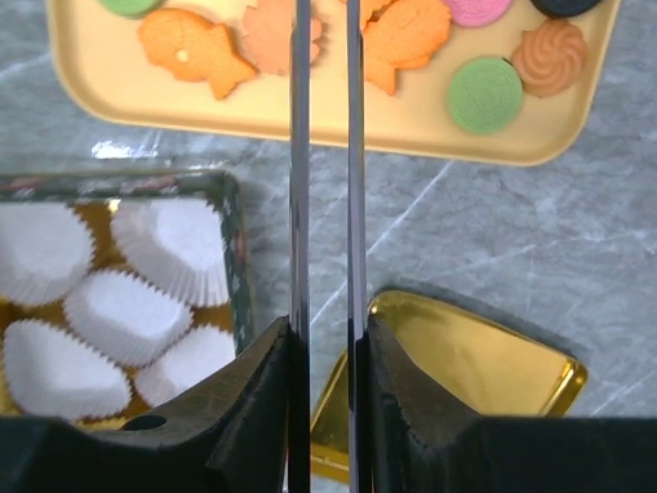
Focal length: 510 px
### need width of the orange cookie at x=181, y=43
4cm.

